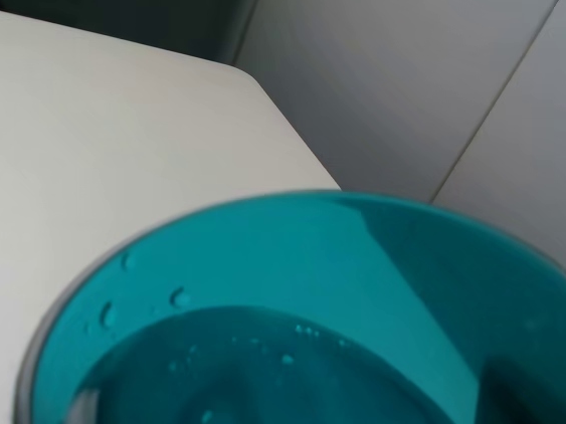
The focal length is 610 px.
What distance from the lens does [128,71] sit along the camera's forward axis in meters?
0.524

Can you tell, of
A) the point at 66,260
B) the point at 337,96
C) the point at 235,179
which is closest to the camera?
the point at 66,260

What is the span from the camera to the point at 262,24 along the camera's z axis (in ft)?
2.426

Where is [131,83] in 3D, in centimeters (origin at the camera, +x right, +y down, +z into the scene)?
(-12.4, -10.5, 51.0)

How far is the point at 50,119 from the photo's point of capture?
16.59 inches

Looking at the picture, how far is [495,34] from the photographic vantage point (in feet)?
1.668

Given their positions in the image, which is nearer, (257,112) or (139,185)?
(139,185)

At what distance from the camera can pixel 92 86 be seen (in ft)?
1.575

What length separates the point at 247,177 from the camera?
465 millimetres

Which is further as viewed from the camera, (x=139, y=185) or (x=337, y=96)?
(x=337, y=96)

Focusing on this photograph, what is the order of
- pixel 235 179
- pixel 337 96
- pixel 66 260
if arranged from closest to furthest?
pixel 66 260 → pixel 235 179 → pixel 337 96

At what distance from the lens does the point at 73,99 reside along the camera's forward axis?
45.2cm

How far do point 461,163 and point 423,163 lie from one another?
4.2 cm

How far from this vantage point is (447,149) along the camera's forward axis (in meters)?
0.563

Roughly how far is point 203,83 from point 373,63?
0.572 ft

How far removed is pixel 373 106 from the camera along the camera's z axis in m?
0.625

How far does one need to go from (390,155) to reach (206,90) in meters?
0.195

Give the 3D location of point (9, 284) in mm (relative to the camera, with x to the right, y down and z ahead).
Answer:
(-129, 35, 295)

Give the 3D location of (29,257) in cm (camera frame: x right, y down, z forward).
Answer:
(-12.7, 2.3, 31.4)

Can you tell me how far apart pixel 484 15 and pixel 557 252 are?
0.675ft

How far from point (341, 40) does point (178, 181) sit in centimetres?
30.4

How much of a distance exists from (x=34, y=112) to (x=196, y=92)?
6.21 inches

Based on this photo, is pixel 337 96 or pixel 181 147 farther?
pixel 337 96
